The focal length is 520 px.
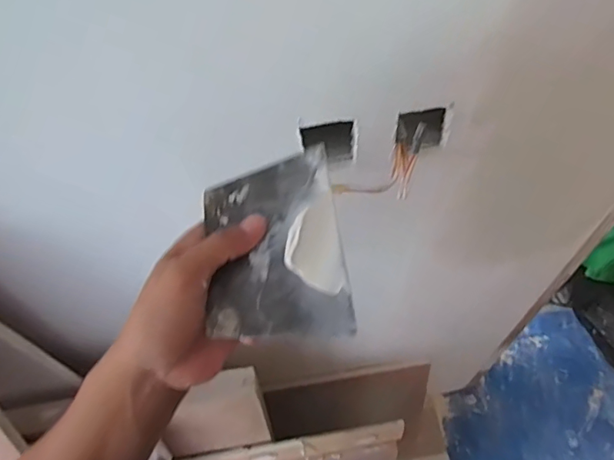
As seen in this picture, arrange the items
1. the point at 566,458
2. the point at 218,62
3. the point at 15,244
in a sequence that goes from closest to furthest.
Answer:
the point at 15,244 < the point at 218,62 < the point at 566,458

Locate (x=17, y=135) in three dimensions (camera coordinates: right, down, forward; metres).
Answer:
(-0.324, -0.106, 0.579)

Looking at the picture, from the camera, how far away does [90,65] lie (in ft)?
1.986

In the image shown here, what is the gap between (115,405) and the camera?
35.0 cm

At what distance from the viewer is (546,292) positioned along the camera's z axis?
99.4cm

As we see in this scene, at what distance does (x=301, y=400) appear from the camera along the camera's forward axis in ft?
3.794

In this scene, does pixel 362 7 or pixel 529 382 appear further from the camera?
pixel 529 382

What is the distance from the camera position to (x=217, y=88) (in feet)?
2.507

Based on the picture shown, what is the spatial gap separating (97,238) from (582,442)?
1.435 meters

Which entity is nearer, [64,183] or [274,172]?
[274,172]

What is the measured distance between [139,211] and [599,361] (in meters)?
1.479

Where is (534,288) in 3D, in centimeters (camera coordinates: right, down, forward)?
(42.4, 11.0, 96.5)

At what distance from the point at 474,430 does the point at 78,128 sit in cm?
134.6

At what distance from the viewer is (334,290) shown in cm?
32.2

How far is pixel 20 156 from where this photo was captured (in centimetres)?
59.9

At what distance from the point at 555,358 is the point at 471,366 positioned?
47.6cm

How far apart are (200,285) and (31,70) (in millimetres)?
373

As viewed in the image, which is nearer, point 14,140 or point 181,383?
point 181,383

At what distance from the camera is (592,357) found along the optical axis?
1.606m

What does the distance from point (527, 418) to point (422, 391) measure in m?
0.496

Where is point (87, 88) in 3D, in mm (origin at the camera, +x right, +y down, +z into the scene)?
(-264, -169, 622)

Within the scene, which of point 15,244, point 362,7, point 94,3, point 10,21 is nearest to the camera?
point 10,21

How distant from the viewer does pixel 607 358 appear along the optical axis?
5.180 ft
